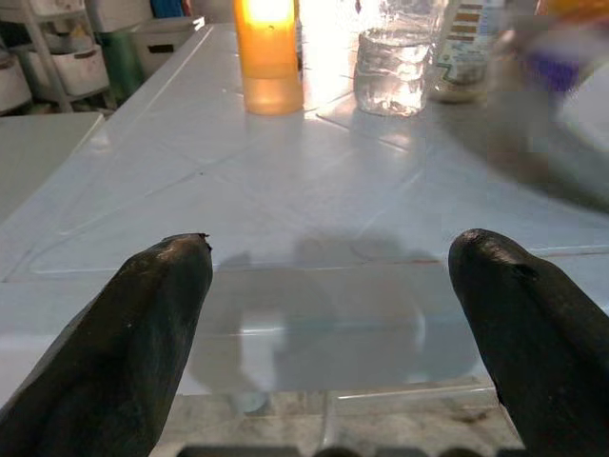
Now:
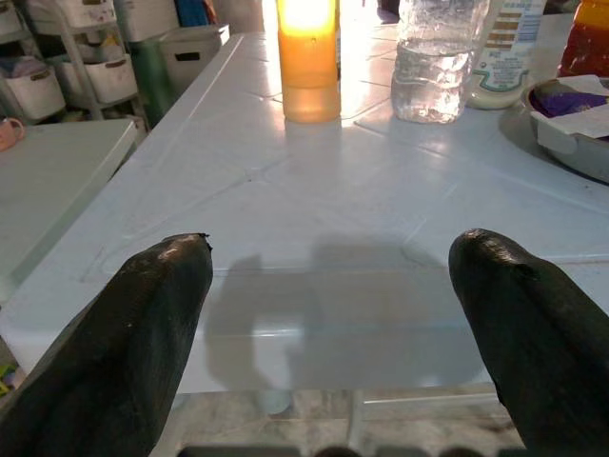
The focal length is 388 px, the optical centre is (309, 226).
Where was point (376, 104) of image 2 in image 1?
[340, 96]
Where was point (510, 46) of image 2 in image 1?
[472, 38]
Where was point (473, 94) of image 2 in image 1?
[436, 87]
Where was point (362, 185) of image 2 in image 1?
[317, 178]
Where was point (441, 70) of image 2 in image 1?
[401, 62]
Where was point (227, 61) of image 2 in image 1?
[193, 52]
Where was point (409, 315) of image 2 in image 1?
[352, 314]
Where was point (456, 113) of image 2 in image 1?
[418, 106]
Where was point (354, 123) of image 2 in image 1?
[316, 115]
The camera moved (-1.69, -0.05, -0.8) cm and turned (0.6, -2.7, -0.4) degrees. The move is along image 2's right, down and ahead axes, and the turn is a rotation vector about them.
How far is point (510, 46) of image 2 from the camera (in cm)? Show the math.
Match in image 1: (472, 38)
Lens distortion: small
Without the rotation = (472, 38) rotated by (-0.6, 2.7, 0.4) degrees = (494, 40)
Parallax in x = 494 - 510 = -16 px
Pixels from centre = 494 - 309 = 185 px
Depth = (focal length · move right - pixels from centre · move ahead) / parallax = (388 · (-1.69) - 185 · (-0.8)) / (-16) = (-655.72 - (-148)) / (-16) = -507.72 / (-16) = 31.7 cm
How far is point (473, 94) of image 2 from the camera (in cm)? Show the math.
Match in image 1: (436, 87)
Lens distortion: small
Without the rotation = (436, 87) rotated by (-0.6, 2.7, 0.4) degrees = (457, 90)
Parallax in x = 457 - 473 = -16 px
Pixels from centre = 457 - 309 = 148 px
Depth = (focal length · move right - pixels from centre · move ahead) / parallax = (388 · (-1.69) - 148 · (-0.8)) / (-16) = (-655.72 - (-118.4)) / (-16) = -537.32 / (-16) = 33.6 cm
